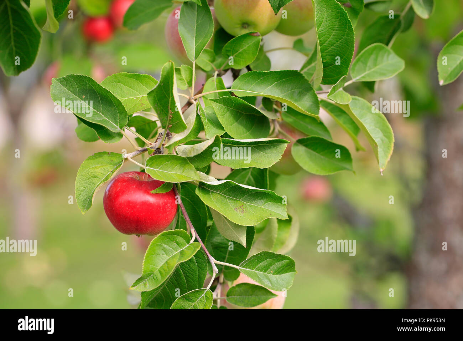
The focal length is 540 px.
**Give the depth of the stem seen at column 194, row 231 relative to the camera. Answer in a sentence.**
Relative to the camera, the stem seen at column 194, row 231 sits at a depth of 21 inches.

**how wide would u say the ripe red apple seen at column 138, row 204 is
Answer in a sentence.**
The span of the ripe red apple seen at column 138, row 204 from edge to edge is 3 inches.

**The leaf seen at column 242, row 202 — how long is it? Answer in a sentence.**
The longest measurement of the leaf seen at column 242, row 202 is around 3 inches.

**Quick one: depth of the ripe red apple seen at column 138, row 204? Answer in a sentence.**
From the viewpoint of this photo, the ripe red apple seen at column 138, row 204 is 21 inches away.

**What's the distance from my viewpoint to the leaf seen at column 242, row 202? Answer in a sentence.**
The estimated depth of the leaf seen at column 242, row 202 from the camera is 20 inches.

